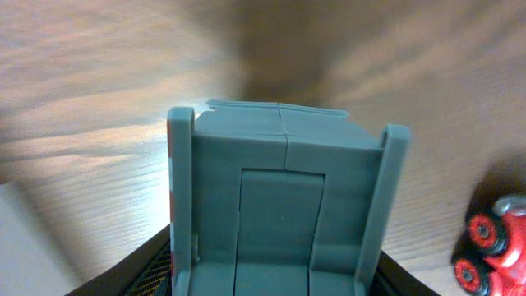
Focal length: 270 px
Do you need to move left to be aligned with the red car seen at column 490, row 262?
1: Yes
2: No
2
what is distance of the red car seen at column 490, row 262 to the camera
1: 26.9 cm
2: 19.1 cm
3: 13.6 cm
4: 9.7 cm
2
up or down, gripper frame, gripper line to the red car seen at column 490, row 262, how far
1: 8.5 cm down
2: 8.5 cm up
1
